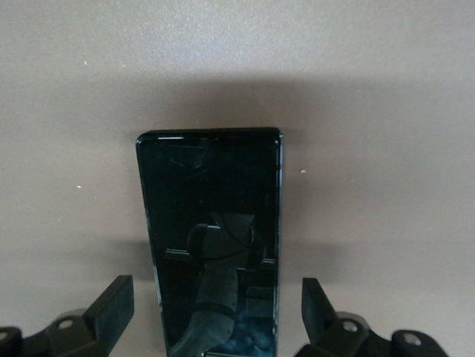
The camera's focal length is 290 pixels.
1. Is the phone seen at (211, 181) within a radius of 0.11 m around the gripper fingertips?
Yes
